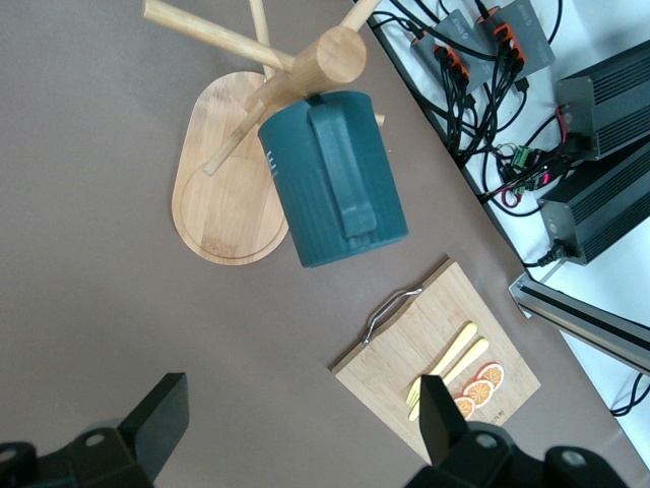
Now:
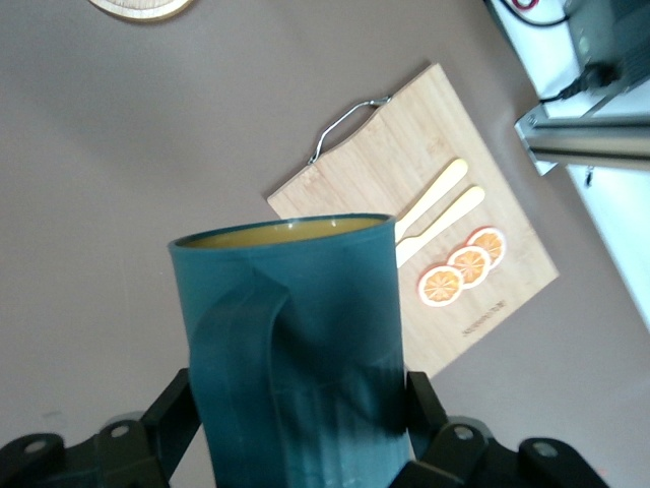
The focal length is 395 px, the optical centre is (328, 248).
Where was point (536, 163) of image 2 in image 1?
[524, 311]
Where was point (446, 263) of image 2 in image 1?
[462, 394]
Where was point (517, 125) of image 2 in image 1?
[509, 288]
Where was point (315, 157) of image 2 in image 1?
[368, 338]
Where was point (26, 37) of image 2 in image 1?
[157, 289]
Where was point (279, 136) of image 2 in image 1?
[340, 325]
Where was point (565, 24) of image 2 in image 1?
[539, 212]
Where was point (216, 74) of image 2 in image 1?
[295, 290]
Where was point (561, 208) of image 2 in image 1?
[540, 336]
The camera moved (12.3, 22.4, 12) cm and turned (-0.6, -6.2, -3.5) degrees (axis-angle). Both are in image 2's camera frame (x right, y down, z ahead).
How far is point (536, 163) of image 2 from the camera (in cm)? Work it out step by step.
In image 1: (524, 311)
Lens distortion: small
With the camera's turn undone = (524, 311) rotated by (0.6, 6.2, 3.5) degrees = (576, 324)
Disparity in y = 324 - 163 = 161 px
Pixels from centre = 324 - 248 = 76 px
Depth = (focal length * move down - pixels from centre * move ahead) / disparity = (395 * 22.4 - 76 * 12) / 161 = (8848 - 912) / 161 = 7936 / 161 = 49.3 cm
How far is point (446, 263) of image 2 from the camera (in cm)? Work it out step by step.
In image 1: (462, 394)
Lens distortion: small
With the camera's turn undone = (462, 394) rotated by (0.6, 6.2, 3.5) degrees = (501, 405)
Disparity in y = 405 - 263 = 142 px
Pixels from centre = 405 - 248 = 157 px
Depth = (focal length * move down - pixels from centre * move ahead) / disparity = (395 * 22.4 - 157 * 12) / 142 = (8848 - 1884) / 142 = 6964 / 142 = 49.0 cm
